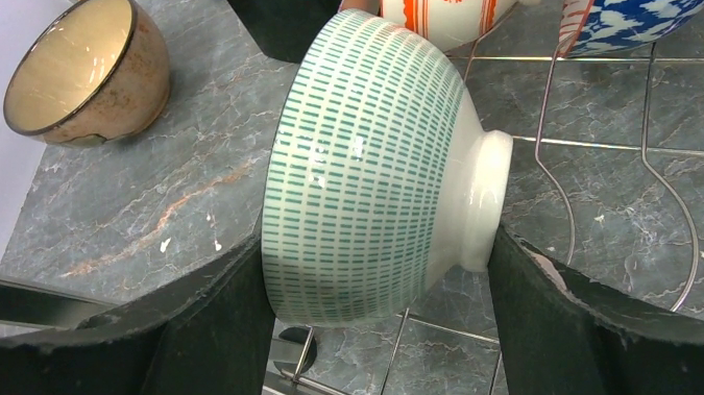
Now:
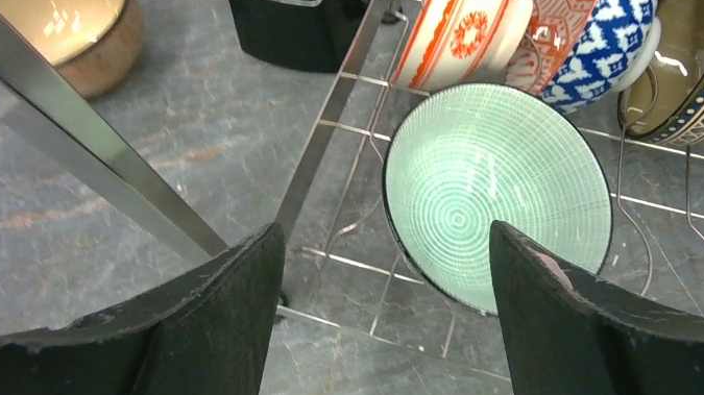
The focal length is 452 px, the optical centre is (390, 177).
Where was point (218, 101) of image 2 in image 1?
[243, 116]
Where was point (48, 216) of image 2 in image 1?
[103, 261]
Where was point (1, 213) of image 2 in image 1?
[70, 261]
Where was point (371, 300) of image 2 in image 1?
[411, 339]
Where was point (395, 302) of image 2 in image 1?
[441, 341]
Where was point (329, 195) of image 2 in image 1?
hidden
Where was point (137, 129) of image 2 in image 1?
[173, 161]
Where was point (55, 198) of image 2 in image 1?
[109, 242]
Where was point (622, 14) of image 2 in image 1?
out of view
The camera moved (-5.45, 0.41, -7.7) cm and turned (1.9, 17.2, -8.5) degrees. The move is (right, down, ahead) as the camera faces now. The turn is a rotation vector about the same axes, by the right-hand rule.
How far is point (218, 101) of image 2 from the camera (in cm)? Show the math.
Same point in image 1: (243, 116)
Lens distortion: small
Corrected for the turn = (243, 116) rotated by (-1.9, -17.2, 8.5) degrees = (85, 87)
Parallax in x = 85 − 218 = -133 px
Pixels from centre = 85 − 390 = -305 px
Depth = (focal length × move right − pixels from centre × move ahead) / parallax = (452 × (-5.45) − (-305) × (-7.7)) / (-133) = (-2463.4 − 2348.5) / (-133) = -4811.9 / (-133) = 36.2 cm
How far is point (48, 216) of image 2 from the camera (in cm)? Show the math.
Same point in image 1: (103, 261)
Lens distortion: small
Corrected for the turn = (103, 261) rotated by (-1.9, -17.2, 8.5) degrees = (-159, 236)
Parallax in x = -159 − 48 = -207 px
Pixels from centre = -159 − 390 = -549 px
Depth = (focal length × move right − pixels from centre × move ahead) / parallax = (452 × (-5.45) − (-549) × (-7.7)) / (-207) = (-2463.4 − 4227.3) / (-207) = -6690.7 / (-207) = 32.3 cm
